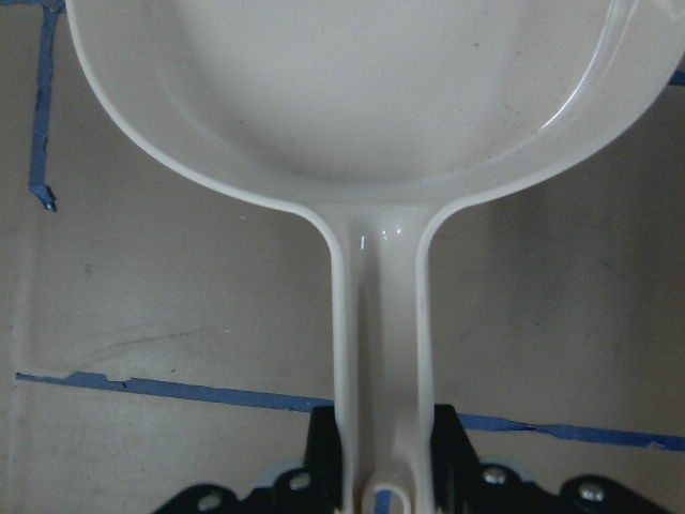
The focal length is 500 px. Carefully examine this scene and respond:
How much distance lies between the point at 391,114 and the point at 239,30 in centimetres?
7.3

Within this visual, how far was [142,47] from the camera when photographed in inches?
7.67

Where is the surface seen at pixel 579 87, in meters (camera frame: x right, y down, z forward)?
(0.090, -0.065, 0.191)

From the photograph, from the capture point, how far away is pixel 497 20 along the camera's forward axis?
20.5cm

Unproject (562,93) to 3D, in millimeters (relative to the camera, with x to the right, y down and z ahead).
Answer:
(85, -64, 194)

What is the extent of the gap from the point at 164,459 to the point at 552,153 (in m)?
0.301

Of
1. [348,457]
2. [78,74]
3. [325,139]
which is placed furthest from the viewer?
[78,74]

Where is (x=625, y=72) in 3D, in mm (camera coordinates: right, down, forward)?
(98, -65, 174)

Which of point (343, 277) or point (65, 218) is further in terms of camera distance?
point (65, 218)

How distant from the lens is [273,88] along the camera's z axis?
21.0 cm

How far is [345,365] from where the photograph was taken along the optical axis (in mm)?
144

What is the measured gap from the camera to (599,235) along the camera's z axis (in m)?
0.321

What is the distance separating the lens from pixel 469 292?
322mm

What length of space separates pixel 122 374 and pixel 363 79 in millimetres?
245

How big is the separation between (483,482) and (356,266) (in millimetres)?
68

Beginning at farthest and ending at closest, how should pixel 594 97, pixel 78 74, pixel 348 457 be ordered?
pixel 78 74, pixel 594 97, pixel 348 457

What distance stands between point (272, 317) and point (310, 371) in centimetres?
4.3

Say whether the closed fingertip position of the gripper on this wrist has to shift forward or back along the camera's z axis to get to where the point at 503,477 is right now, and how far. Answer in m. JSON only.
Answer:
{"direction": "back", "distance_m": 0.048}

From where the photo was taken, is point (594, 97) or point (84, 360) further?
point (84, 360)

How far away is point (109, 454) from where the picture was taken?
328 mm

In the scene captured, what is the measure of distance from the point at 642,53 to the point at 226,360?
0.275m

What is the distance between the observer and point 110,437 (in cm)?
32.8

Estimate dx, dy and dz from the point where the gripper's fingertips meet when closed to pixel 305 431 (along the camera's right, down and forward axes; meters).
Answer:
(-0.038, 0.057, 0.168)

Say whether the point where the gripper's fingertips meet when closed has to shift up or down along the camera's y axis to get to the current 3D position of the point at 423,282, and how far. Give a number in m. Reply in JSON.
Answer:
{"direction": "up", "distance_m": 0.050}

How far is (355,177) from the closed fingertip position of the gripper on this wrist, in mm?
103

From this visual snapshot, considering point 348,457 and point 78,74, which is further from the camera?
point 78,74

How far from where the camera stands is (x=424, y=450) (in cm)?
14.0
